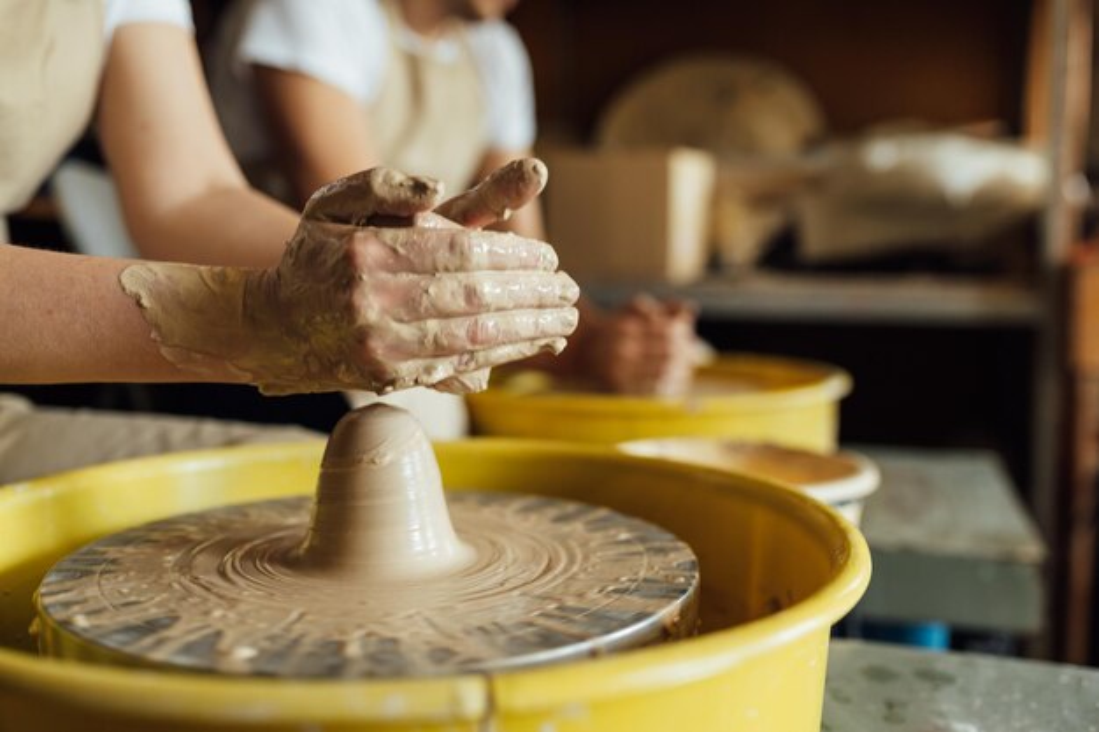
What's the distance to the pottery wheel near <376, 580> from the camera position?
75.6 centimeters
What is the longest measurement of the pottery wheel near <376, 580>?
30.0 centimeters
